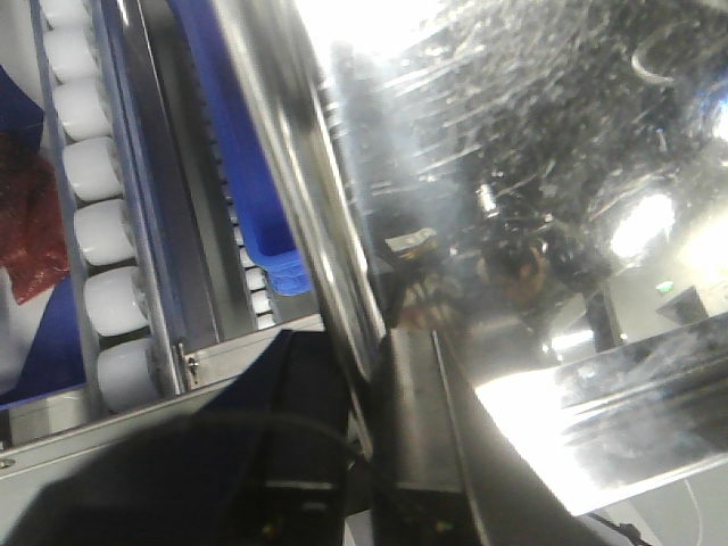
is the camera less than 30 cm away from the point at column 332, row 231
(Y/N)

Y

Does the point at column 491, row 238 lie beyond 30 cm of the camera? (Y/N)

N

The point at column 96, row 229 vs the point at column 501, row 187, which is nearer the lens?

point at column 501, row 187

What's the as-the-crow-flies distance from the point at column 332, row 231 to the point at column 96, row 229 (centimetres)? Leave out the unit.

17.3

